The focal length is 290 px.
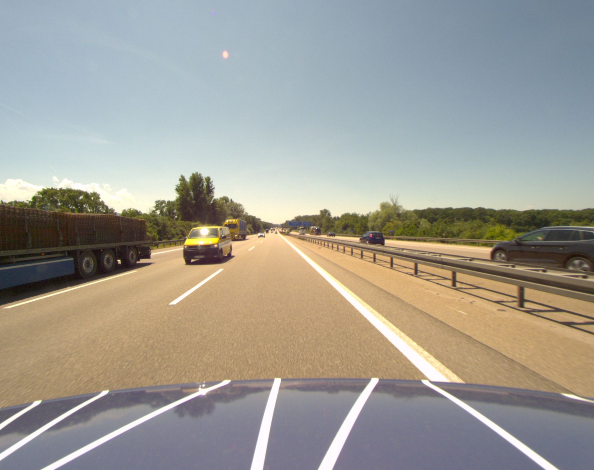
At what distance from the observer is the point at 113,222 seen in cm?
1194

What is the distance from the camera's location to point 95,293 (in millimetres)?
8097

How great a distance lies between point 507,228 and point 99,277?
139 ft

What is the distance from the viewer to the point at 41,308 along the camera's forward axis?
6.47 meters

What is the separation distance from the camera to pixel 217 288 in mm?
8331

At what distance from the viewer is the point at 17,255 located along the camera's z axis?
7.33 m

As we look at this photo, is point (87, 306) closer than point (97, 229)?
Yes

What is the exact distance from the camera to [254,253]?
2109 cm

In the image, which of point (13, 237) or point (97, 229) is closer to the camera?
point (13, 237)

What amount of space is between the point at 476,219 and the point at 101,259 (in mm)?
42441

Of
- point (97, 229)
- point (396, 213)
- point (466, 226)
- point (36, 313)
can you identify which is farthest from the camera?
point (396, 213)

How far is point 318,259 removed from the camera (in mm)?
15889

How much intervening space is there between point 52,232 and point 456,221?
45.6 m

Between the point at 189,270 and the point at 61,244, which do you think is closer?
the point at 61,244

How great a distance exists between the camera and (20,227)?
7.42 metres

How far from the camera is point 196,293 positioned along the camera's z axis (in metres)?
7.65

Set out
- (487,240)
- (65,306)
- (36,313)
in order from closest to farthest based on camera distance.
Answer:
(36,313)
(65,306)
(487,240)

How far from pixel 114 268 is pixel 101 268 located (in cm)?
77

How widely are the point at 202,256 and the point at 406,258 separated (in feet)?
31.0

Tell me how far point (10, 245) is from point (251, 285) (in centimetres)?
653

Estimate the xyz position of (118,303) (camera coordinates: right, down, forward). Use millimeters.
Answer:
(-4417, 1675, 6800)

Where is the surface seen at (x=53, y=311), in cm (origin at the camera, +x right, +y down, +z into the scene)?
(-560, 175, 622)

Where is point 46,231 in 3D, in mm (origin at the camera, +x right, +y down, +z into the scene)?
(-7780, -86, 8375)
